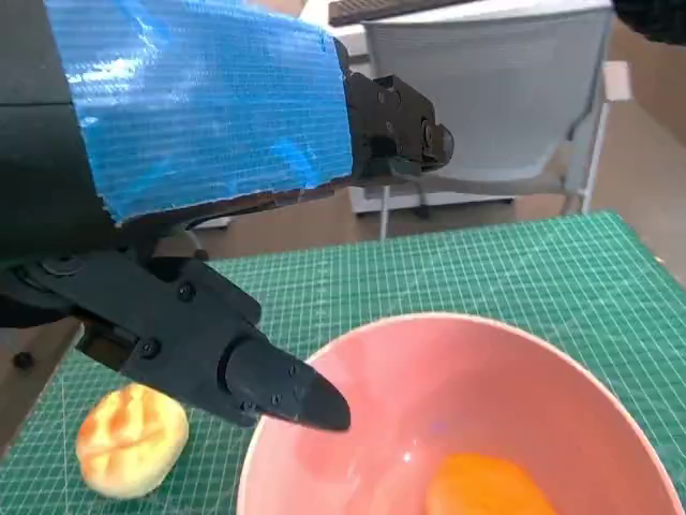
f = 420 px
Input: Is the spot at pixel 424,236 set back farther from the camera than the bowl at 450,366?
Output: yes
Input: Checking: how far is the spot at pixel 424,236 from the bowl at 450,366? Measure in cm. Number only.
Output: 23.1
Input: Given the spot at pixel 472,134 and the spot at pixel 431,226, return the one closer to the camera.
Output: spot at pixel 472,134
Input: Please estimate how far the spot at pixel 472,134 lies from the spot at pixel 444,485. Measure in cm. Number only.
Output: 84.0
Input: Seen from the camera, which is farther off, the spot at pixel 334,343 or the spot at pixel 601,114?
Output: spot at pixel 601,114
Input: What depth does the camera see the spot at pixel 440,177 at? Measure in cm. Number only.
Output: 107.3
